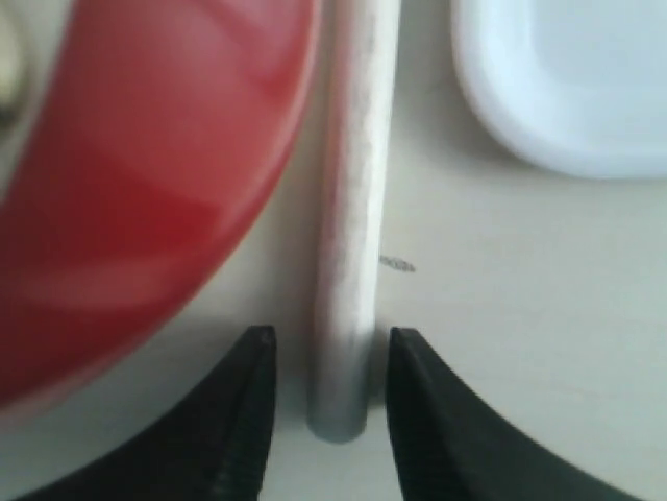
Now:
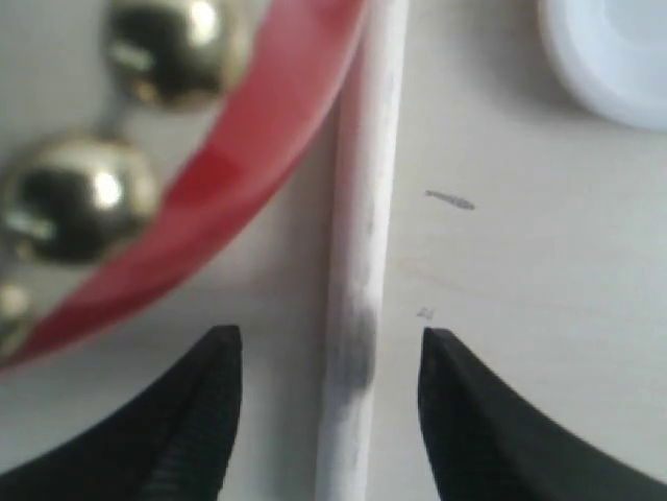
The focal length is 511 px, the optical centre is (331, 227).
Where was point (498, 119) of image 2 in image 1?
[433, 173]
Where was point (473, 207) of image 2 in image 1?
[414, 269]
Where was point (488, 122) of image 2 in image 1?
[421, 176]
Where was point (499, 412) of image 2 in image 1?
on the gripper
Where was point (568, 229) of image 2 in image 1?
[525, 291]
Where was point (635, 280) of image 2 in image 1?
[612, 349]
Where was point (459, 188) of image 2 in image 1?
[395, 248]
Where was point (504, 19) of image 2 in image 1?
[429, 68]
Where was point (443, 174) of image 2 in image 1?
[377, 234]
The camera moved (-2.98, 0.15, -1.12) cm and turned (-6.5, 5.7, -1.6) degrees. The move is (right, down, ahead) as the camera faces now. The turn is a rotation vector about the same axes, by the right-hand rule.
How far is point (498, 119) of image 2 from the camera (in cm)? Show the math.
Same point in image 1: (433, 173)
Lens distortion: small
Corrected for the turn = (433, 173) rotated by (6.5, -5.7, 1.6) degrees = (385, 117)
Disparity in x = 385 - 498 = -113 px
Pixels from centre = 385 - 331 = 54 px
Depth = (focal length * move right - pixels from centre * move ahead) / disparity = (511 * (-2.98) - 54 * (-1.12)) / (-113) = (-1522.78 - (-60.48)) / (-113) = -1462.3 / (-113) = 12.9 cm
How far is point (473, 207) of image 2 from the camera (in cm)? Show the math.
Same point in image 1: (414, 269)
Lens distortion: small
Corrected for the turn = (414, 269) rotated by (6.5, -5.7, 1.6) degrees = (362, 212)
Disparity in x = 362 - 473 = -111 px
Pixels from centre = 362 - 331 = 31 px
Depth = (focal length * move right - pixels from centre * move ahead) / disparity = (511 * (-2.98) - 31 * (-1.12)) / (-111) = (-1522.78 - (-34.72)) / (-111) = -1488.06 / (-111) = 13.4 cm
